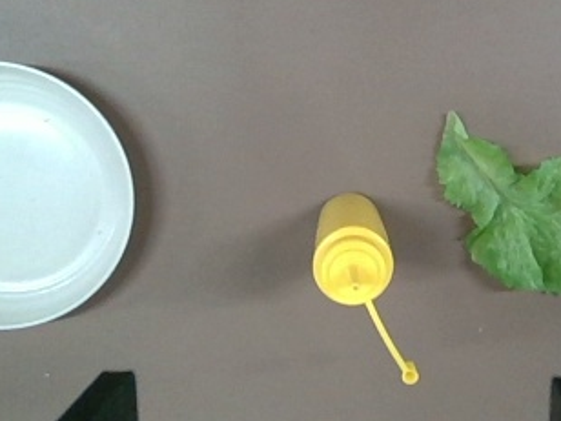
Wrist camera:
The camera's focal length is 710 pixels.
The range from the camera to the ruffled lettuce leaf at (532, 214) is 530 mm.
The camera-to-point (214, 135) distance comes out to 554 mm.
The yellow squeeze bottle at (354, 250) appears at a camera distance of 409 mm.
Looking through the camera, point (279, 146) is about 552 mm away.
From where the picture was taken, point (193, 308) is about 583 mm away.
